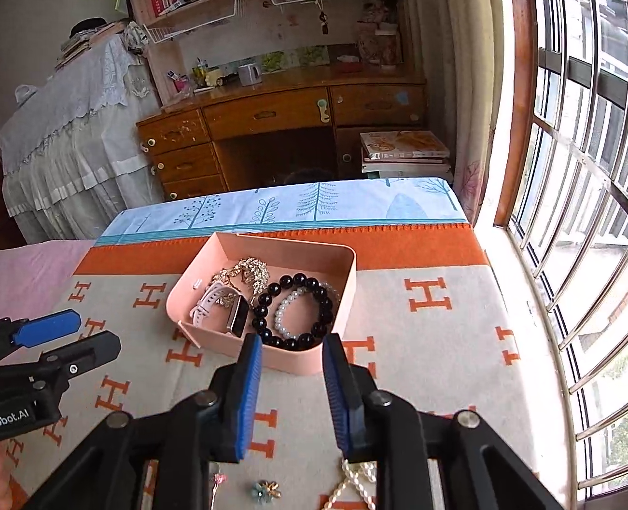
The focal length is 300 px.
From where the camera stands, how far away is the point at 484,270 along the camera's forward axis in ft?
1.005

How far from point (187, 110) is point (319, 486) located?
1.222m

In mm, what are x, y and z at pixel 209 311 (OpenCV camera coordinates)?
(-116, 63, 308)

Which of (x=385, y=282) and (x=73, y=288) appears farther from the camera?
(x=73, y=288)

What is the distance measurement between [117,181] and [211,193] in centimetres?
46.9

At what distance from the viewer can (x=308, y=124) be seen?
3.315 ft

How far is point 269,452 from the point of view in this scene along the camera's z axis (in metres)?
0.201

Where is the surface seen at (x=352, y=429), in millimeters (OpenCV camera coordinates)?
(11, 46, 69)

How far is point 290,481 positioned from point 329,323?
0.148 metres

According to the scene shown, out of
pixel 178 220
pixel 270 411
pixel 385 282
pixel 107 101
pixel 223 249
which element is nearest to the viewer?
pixel 270 411

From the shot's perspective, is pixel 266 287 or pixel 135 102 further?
pixel 135 102

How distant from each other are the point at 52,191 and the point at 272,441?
1.777 m

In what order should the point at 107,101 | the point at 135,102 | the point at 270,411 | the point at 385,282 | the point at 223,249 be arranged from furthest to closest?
1. the point at 135,102
2. the point at 107,101
3. the point at 223,249
4. the point at 385,282
5. the point at 270,411

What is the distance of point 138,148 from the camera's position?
1.169 meters

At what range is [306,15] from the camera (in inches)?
43.15

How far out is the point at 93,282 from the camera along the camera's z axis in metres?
0.388

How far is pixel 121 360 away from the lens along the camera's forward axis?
0.278 meters

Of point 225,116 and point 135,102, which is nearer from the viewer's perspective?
point 225,116

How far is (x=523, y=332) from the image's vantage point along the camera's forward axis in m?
0.586

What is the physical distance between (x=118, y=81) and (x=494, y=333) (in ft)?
5.134

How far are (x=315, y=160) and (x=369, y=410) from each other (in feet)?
4.813

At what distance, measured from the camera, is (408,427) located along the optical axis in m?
0.064

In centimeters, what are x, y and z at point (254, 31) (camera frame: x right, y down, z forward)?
(-27.4, -114.8, 116.4)
